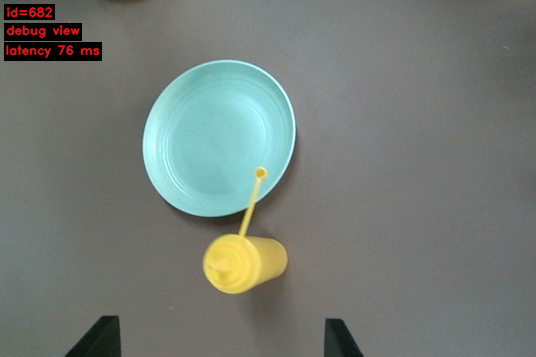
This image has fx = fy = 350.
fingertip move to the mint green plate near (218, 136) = 2.4 cm to the left, 10.5 cm up, 29.9 cm forward
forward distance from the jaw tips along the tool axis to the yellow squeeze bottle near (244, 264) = 10.7 cm
